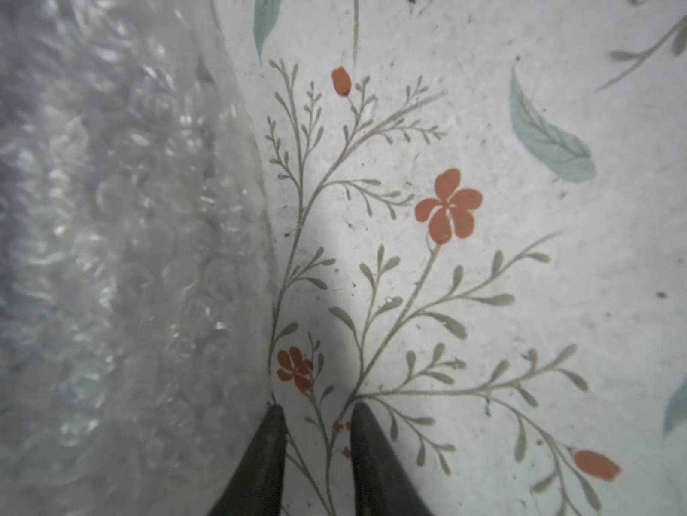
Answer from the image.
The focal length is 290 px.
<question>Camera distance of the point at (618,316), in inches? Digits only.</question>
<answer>3.1</answer>
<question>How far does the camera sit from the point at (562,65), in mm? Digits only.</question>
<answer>74</answer>
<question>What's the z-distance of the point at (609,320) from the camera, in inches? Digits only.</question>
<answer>3.1</answer>
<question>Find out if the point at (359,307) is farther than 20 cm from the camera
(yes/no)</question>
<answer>No</answer>
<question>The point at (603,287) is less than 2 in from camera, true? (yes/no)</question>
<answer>No</answer>
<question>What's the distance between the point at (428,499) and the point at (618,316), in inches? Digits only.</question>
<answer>3.0</answer>
